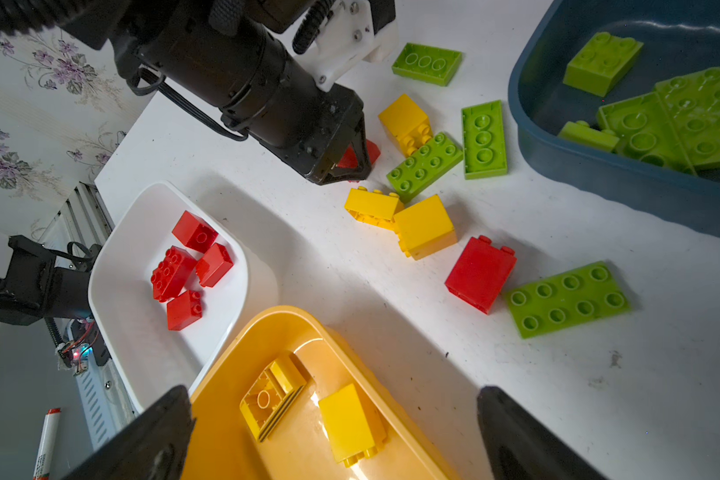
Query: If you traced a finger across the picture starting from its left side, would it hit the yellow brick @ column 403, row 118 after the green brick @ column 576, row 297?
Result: No.
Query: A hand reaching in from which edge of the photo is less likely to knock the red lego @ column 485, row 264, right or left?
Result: Left.
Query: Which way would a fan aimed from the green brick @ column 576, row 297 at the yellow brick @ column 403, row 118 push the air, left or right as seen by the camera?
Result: Left.
